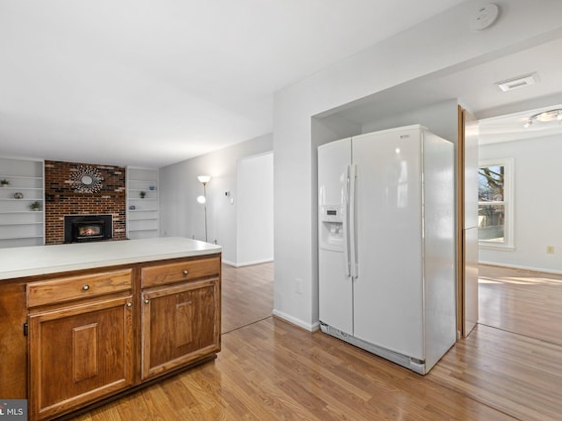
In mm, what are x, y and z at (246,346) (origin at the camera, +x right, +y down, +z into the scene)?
(-300, 1165, 2420)

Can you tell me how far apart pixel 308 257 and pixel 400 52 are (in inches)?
71.6

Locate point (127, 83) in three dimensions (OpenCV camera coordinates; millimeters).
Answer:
(-1519, -1253, 2761)

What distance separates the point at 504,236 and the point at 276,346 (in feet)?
17.1

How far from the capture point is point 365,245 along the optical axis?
89.5 inches

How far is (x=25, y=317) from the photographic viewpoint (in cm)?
138

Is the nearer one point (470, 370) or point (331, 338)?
point (470, 370)

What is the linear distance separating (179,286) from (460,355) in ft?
7.47

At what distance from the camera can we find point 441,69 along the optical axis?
1830mm

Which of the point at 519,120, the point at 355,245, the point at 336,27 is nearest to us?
the point at 336,27

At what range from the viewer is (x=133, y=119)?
3.86m

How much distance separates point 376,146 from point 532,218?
4754 millimetres

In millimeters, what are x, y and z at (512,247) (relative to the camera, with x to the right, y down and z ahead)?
(4257, 674, 5282)

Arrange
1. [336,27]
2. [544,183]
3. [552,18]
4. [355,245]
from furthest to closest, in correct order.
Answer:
[544,183] → [355,245] → [336,27] → [552,18]

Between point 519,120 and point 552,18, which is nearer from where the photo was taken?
point 552,18

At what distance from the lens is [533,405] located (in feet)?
5.67

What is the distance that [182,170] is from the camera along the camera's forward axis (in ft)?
24.2

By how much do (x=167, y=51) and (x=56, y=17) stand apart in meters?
0.69

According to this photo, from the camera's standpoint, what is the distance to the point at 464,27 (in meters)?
1.72

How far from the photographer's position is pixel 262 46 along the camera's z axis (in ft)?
7.09

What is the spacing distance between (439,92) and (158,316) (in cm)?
286

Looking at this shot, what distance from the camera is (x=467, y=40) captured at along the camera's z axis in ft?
5.62

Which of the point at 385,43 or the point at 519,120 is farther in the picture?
the point at 519,120
